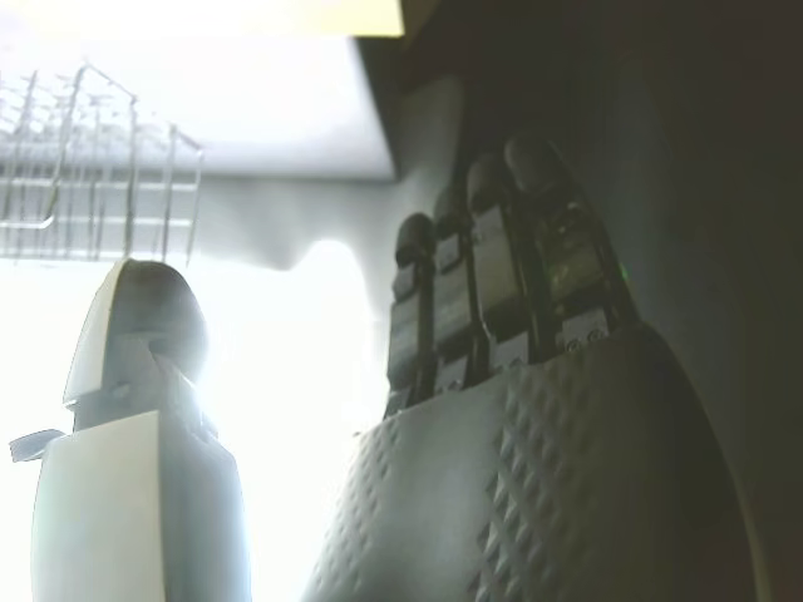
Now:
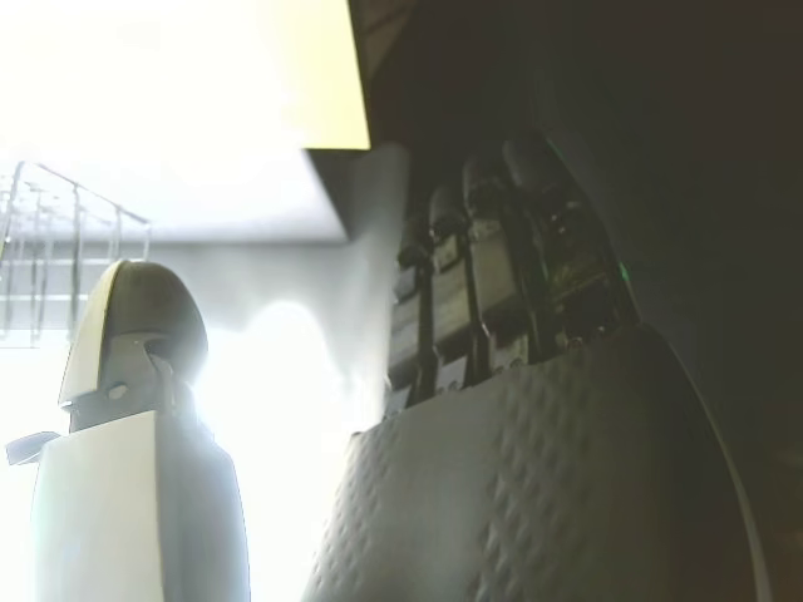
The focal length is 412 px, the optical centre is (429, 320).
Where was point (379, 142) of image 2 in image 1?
[435, 77]
